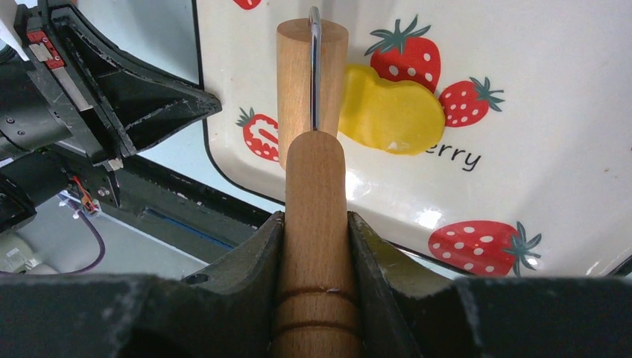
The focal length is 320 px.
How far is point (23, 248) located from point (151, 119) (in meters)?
0.736

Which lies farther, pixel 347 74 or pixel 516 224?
pixel 516 224

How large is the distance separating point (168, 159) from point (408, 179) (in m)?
0.272

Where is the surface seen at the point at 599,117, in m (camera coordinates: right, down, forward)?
(0.171, -0.038, 0.193)

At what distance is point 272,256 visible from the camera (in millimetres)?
101

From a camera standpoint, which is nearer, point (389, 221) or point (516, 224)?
point (516, 224)

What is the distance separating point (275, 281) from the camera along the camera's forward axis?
0.110m

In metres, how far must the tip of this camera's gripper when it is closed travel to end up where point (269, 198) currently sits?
0.178

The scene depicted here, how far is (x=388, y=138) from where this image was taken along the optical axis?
0.243 metres

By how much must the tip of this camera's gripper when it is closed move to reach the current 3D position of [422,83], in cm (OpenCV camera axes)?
(7.2, -8.3, 6.9)

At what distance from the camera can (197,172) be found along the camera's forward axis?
0.366 meters

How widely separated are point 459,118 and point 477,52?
44 millimetres

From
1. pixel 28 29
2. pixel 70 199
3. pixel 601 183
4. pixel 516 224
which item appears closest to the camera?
pixel 28 29

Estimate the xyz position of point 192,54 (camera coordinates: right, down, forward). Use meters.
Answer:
(-0.108, -0.108, 0.273)

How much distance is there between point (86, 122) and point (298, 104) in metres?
0.142

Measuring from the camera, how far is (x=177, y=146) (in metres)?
0.351

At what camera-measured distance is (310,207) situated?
0.120m

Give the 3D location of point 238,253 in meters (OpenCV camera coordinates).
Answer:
(-0.024, 0.021, 0.094)

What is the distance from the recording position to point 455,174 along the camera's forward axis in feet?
0.817

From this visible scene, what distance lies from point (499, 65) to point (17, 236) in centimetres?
94.8

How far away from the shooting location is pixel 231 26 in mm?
243

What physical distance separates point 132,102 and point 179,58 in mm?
72

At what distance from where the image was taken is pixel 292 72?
173 millimetres

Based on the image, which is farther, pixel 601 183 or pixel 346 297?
pixel 601 183

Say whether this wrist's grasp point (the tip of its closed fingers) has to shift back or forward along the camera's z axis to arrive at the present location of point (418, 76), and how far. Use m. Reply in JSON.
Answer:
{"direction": "forward", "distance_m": 0.068}

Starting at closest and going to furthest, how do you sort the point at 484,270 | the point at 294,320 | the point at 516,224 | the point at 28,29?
the point at 294,320
the point at 28,29
the point at 516,224
the point at 484,270

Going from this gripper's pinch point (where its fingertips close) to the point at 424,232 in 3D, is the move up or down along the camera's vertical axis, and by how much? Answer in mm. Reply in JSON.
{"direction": "down", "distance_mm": 30}
